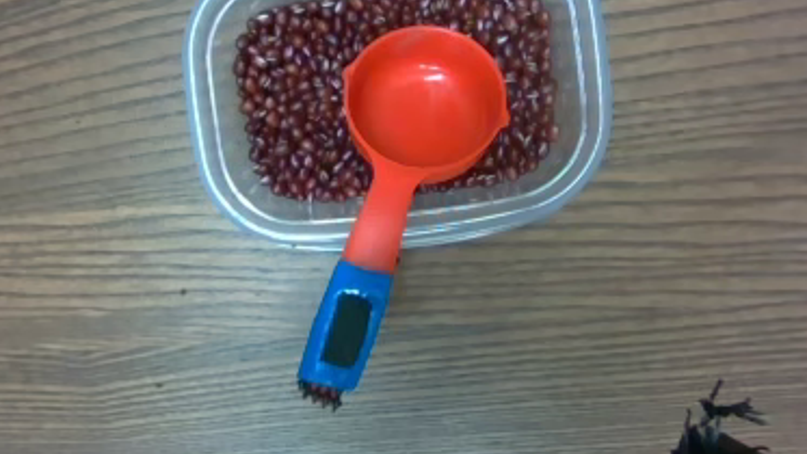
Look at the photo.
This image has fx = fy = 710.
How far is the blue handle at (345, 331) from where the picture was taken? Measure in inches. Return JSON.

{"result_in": 10.1}

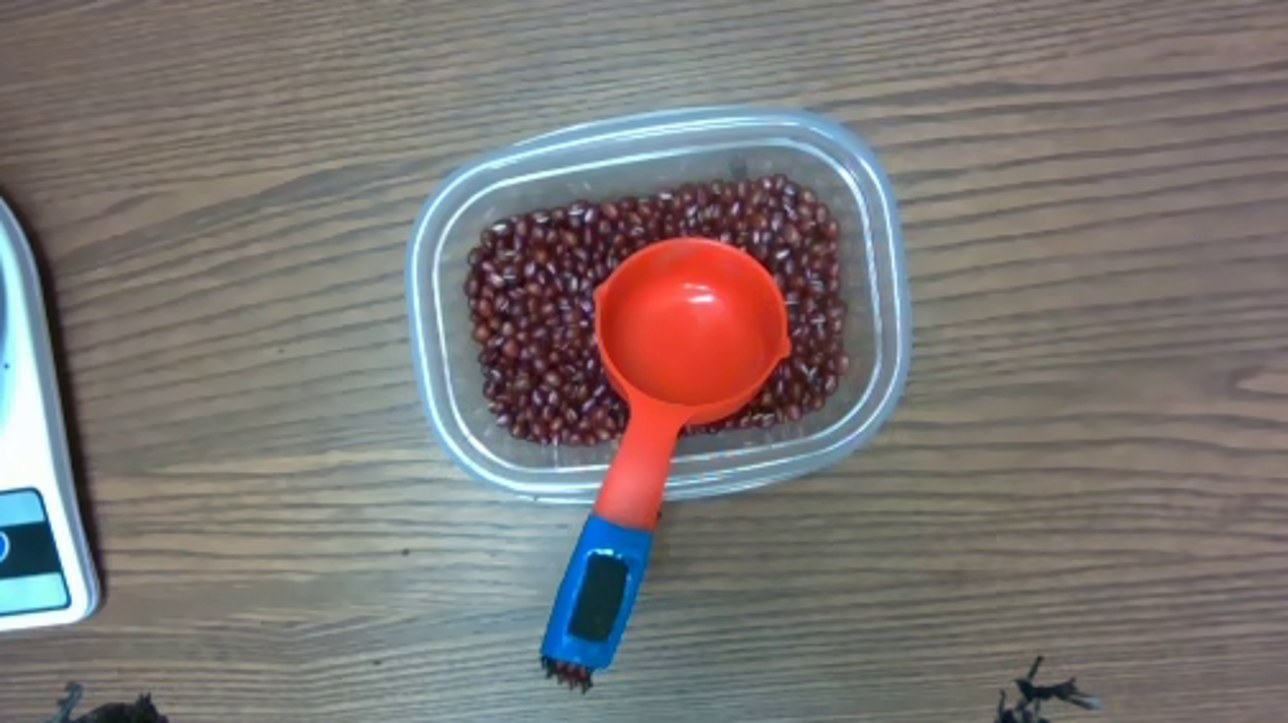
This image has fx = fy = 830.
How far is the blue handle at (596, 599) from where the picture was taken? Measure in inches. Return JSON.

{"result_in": 10.1}

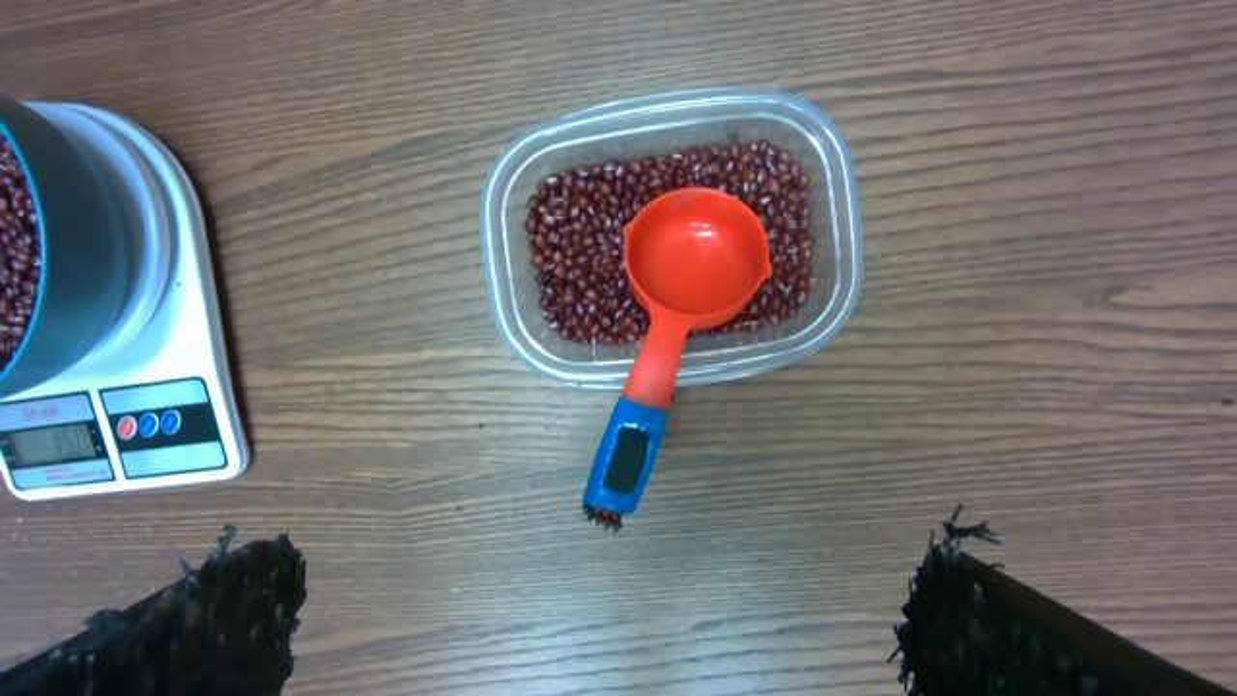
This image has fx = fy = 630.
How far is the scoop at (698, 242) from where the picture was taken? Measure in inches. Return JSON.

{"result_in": 11.2}

